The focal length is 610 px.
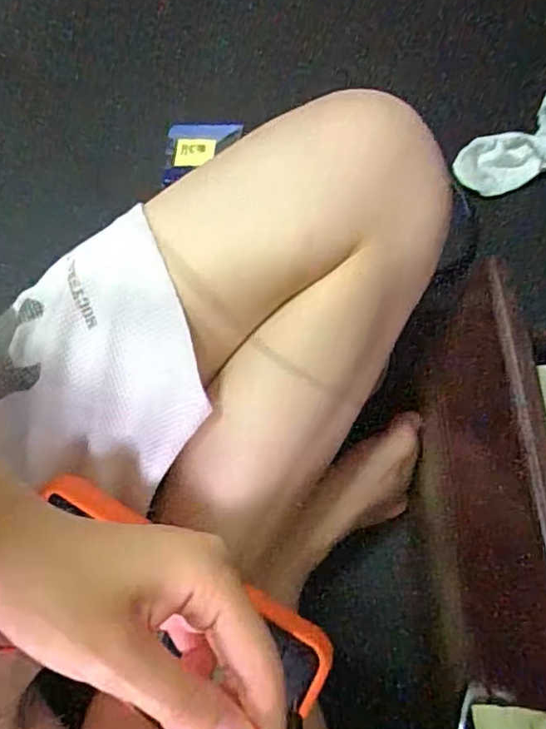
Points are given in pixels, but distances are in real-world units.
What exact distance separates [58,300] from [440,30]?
35.1 cm

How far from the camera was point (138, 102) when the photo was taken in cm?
42.3

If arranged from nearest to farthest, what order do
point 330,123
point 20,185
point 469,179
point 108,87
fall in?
point 330,123, point 108,87, point 20,185, point 469,179

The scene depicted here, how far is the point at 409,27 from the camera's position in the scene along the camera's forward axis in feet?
1.523

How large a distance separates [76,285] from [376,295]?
0.577 feet

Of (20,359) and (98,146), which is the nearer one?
(20,359)

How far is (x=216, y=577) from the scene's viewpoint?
0.208 m

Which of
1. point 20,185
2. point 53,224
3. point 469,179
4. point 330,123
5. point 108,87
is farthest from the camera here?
point 469,179

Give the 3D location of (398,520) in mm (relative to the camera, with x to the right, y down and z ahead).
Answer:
(97, 121, 470)

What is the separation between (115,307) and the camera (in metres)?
0.356

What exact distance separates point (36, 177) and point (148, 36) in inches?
5.54

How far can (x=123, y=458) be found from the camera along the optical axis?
1.181 ft

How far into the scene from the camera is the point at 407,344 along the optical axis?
53.8 centimetres

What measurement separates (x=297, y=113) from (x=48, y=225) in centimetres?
23.5

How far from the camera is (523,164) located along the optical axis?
2.018 ft

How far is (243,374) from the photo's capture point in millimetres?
356

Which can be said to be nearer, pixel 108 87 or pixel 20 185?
pixel 108 87

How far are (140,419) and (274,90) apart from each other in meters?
0.291

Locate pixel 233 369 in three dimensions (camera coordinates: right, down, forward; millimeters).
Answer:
(-23, 3, 355)

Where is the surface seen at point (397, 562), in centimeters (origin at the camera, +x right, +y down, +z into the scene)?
(9.3, 14.9, 45.4)

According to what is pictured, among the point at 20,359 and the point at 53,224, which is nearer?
the point at 20,359

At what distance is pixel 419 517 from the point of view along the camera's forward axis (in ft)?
1.524

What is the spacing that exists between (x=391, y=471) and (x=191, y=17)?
1.034ft
